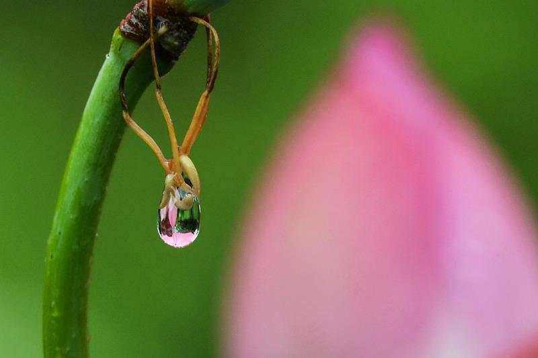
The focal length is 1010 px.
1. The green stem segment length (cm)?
4.4 cm
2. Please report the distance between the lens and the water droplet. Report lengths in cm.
14.7 cm
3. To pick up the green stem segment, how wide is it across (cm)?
0.6 cm
